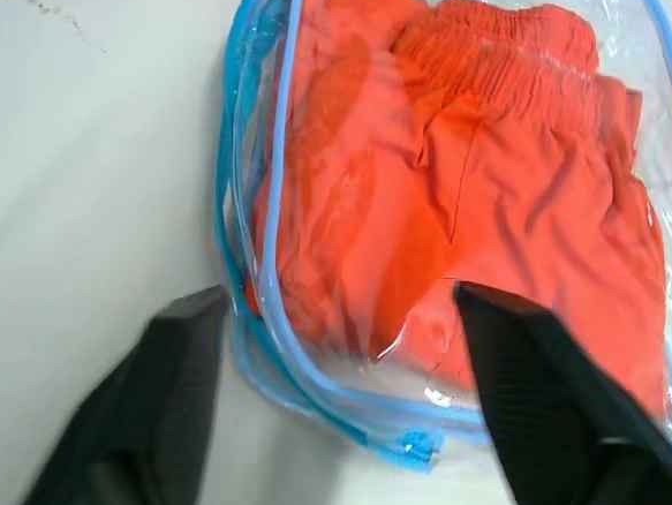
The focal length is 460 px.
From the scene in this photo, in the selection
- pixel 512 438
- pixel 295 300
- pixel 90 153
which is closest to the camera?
pixel 512 438

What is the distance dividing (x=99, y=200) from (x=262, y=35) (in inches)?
3.19

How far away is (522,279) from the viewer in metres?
0.142

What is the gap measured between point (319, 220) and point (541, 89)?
0.109m

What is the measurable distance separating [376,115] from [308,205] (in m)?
0.045

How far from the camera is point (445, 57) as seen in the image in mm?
169

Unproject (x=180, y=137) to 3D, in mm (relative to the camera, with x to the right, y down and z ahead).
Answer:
(-60, -44, 172)

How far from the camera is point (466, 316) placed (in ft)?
0.316

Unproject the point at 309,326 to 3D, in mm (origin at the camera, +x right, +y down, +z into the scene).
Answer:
(-7, 19, 117)

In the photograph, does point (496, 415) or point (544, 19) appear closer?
point (496, 415)

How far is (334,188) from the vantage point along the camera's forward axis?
128mm

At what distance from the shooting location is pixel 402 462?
134 mm

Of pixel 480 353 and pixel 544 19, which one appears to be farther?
pixel 544 19

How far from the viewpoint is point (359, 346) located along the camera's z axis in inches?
4.76

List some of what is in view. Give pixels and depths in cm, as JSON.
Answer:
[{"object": "orange cloth", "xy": [470, 225], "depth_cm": 14.2}]

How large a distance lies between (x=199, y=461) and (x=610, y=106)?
19.7cm

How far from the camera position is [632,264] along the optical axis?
0.156 m

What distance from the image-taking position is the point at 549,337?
0.236 ft
